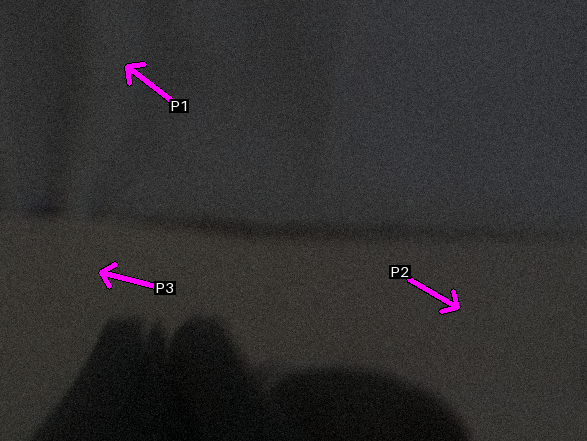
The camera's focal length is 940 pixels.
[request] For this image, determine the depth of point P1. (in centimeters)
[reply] About 64.5 cm
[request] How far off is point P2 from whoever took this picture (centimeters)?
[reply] About 64.8 cm
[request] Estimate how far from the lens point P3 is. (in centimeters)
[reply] About 61.7 cm
